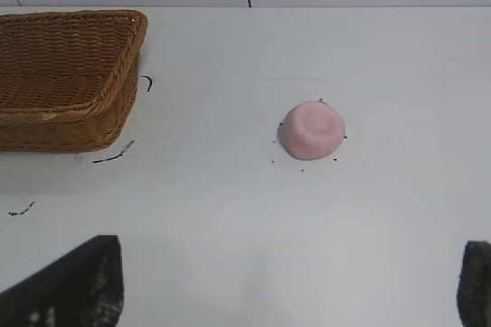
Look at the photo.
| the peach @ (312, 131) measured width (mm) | 67 |
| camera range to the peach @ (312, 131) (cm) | 47 |
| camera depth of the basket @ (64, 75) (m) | 0.59 |
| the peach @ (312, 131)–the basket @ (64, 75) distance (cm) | 34 |
